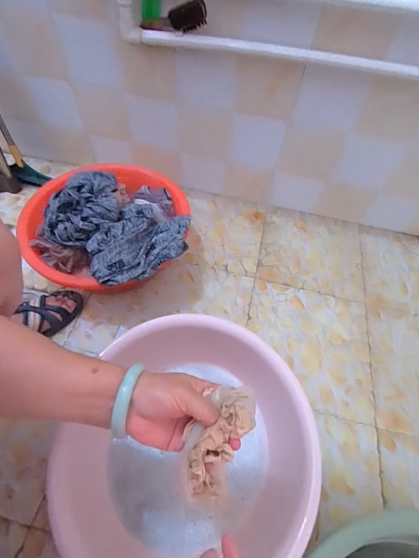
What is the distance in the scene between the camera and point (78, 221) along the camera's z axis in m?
0.60

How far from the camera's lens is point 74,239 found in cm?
60.2

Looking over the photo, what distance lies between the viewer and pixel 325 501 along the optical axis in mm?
561

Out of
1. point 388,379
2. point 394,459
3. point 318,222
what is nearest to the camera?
point 394,459

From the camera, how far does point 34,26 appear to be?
59.9 cm

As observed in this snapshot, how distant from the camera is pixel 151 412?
30.7cm

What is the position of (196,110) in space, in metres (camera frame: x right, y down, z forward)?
(-0.035, -0.427, 0.714)

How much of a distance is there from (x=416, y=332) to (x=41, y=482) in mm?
857

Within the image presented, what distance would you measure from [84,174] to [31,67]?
27.8 cm

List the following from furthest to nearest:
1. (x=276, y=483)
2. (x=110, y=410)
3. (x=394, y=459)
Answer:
(x=394, y=459)
(x=276, y=483)
(x=110, y=410)

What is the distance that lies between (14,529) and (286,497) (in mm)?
449

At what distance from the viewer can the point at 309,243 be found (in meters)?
0.85

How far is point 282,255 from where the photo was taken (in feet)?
2.73

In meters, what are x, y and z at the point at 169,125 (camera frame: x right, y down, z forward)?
(-0.108, -0.417, 0.767)

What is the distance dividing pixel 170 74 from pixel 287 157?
14.36 inches

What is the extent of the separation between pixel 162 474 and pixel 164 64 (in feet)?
2.71

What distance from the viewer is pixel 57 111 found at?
758 mm

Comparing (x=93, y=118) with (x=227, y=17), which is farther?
(x=93, y=118)

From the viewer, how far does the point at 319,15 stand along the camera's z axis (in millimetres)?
509

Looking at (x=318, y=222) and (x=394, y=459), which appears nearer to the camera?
(x=394, y=459)

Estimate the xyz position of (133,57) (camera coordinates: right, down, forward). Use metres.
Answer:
(-0.166, -0.482, 0.605)

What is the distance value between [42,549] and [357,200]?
1.02 m
